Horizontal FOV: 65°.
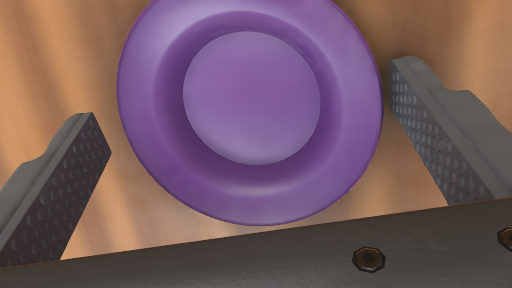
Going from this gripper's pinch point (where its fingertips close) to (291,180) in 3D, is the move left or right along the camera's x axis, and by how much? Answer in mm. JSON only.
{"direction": "right", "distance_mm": 20}

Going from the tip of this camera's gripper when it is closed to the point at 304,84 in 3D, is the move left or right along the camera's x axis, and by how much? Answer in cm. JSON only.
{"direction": "right", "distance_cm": 2.4}

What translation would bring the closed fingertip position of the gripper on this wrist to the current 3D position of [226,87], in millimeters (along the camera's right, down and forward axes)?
(-6, -9, 6)

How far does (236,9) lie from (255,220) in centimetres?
8.4

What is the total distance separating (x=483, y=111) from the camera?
0.344 feet

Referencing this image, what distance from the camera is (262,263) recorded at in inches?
2.43

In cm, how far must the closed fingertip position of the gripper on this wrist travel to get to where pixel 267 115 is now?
1.3

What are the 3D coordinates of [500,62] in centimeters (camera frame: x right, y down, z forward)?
(8.5, -2.8, 14.0)

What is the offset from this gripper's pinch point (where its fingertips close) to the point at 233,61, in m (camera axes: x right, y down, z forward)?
(-0.003, -0.018, 0.001)

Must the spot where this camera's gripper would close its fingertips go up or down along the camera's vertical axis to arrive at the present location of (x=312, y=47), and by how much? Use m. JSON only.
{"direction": "up", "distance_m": 0.020}

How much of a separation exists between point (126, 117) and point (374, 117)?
0.094 metres

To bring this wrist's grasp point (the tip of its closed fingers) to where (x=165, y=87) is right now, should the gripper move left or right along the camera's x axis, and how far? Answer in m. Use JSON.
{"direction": "left", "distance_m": 0.030}

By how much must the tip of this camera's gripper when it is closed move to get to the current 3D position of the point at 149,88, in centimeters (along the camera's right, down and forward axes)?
(-3.5, -0.8, 0.1)

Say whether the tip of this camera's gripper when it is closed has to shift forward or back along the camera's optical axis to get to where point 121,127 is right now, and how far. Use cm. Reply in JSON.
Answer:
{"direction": "forward", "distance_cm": 3.0}

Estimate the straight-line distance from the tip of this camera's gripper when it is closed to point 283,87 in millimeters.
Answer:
18

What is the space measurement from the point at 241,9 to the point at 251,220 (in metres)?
0.084

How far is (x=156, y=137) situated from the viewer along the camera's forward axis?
162 millimetres

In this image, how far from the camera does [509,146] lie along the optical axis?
92 mm

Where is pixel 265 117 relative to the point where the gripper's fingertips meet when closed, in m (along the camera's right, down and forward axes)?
(0.009, 0.003, 0.009)

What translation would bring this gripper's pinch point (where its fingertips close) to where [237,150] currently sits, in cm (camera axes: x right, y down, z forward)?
(-0.2, 1.6, 1.8)
